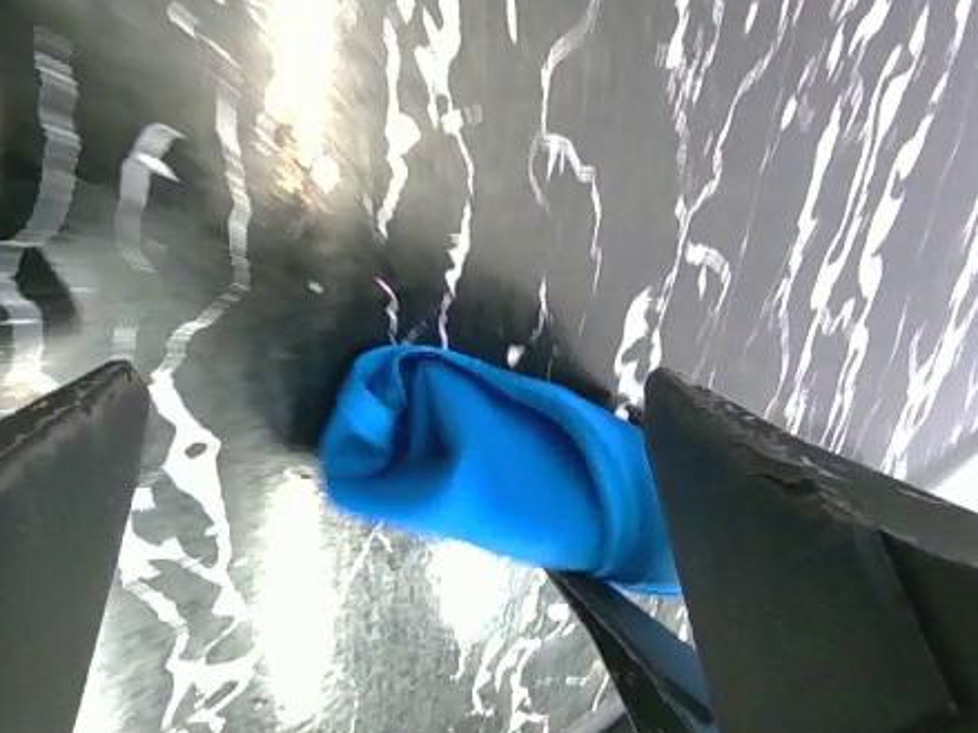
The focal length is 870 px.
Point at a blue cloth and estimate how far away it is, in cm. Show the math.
Pixel: (448, 444)
Opposite edges: (491, 548), (536, 382)
Size in the image = sqrt((536 - 491)**2 + (548 - 382)**2) = 172 px
True size ~ 4.4 cm
Depth = focal length * true size / size in the image = 870 * 4.4 / 172 = 22.3 cm
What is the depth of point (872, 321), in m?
0.41
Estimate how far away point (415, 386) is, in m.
0.21
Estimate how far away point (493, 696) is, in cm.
31.1
